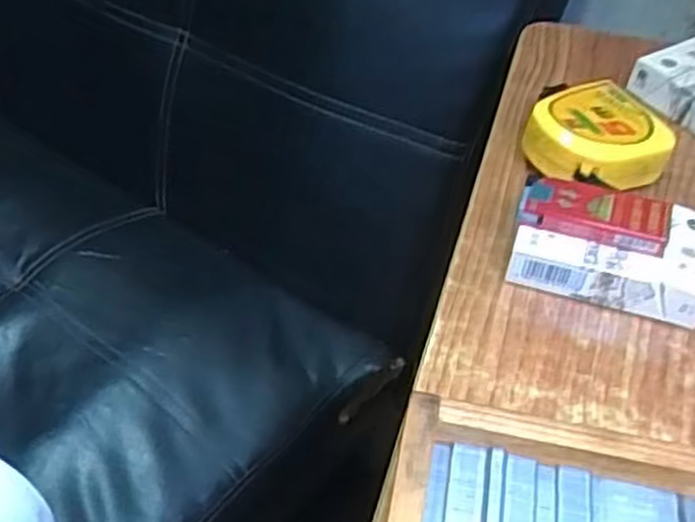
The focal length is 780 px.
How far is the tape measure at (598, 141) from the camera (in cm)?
42.7
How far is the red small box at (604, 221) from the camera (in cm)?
37.0
